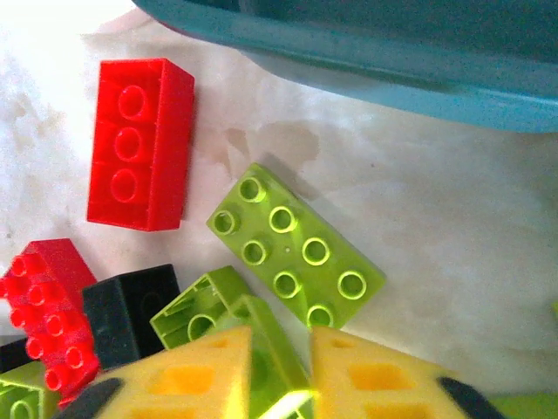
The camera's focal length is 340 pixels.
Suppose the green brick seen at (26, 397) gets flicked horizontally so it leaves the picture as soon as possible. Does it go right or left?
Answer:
Left.
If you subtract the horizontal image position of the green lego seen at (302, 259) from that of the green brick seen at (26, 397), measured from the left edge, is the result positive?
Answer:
No.
